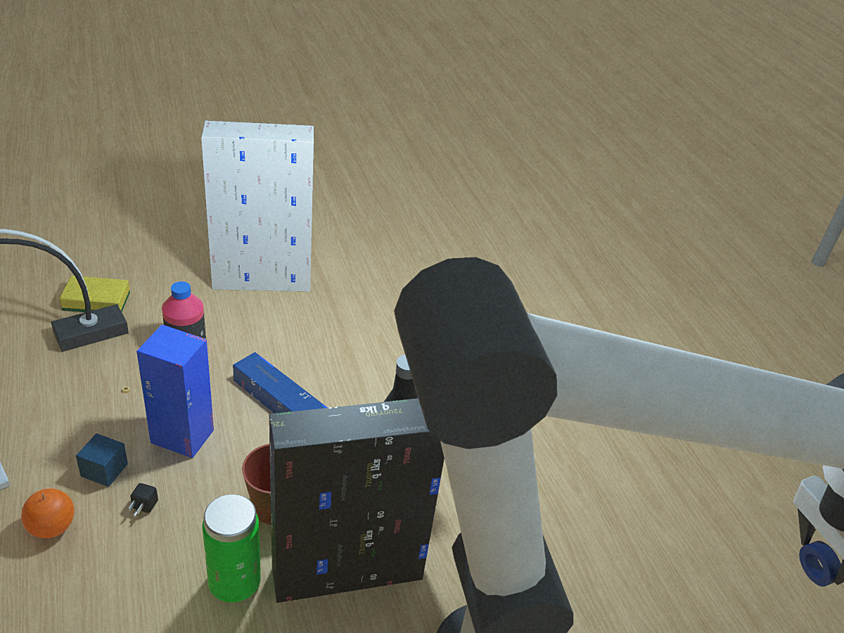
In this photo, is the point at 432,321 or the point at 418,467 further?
the point at 418,467

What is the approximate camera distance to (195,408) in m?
1.218

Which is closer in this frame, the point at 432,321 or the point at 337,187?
the point at 432,321

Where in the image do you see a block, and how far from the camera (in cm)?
[102,459], 118.3 cm

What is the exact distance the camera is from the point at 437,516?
122.4 centimetres

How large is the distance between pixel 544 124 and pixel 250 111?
2.456 feet

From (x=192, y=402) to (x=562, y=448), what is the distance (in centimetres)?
57.2

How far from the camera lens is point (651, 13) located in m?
2.931

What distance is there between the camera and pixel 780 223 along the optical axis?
194.6 cm

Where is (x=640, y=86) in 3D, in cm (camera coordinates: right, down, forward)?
(62.7, -65.9, 244.8)

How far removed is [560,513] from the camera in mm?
1251

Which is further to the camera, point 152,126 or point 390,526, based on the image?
point 152,126

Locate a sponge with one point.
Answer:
(97,292)

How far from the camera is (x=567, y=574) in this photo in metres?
1.172

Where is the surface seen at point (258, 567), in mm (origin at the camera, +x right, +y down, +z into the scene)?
(-207, 317, 1079)

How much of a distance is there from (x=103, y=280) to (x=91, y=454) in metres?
0.420

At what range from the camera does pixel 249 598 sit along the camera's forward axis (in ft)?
3.593

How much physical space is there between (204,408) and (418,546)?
38.6 centimetres

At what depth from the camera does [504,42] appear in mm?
2597
